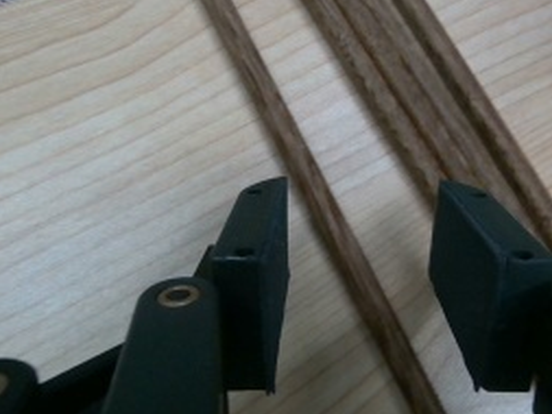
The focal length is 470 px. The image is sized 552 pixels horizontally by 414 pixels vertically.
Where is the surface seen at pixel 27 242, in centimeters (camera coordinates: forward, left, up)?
(11.2, 5.6, -0.8)

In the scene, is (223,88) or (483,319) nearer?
(483,319)

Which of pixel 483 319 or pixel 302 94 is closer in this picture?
pixel 483 319

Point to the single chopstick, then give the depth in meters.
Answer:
(315, 181), 0.117 meters

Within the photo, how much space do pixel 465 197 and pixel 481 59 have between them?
66 millimetres

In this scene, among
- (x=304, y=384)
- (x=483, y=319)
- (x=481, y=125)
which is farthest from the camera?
(x=481, y=125)

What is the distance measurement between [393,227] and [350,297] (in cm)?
2.0

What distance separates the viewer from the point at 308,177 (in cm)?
11.8

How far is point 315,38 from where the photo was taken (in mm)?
133

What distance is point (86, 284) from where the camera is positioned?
0.356 feet

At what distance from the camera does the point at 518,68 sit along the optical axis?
13.0 cm

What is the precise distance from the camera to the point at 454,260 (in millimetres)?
83

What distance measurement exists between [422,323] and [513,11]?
0.101 m

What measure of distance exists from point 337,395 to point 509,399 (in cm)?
3.7

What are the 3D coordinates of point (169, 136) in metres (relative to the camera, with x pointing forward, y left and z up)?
(0.122, 0.027, 0.018)

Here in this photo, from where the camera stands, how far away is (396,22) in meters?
0.132

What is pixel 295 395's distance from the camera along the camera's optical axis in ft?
0.326

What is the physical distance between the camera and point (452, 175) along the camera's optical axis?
114 mm
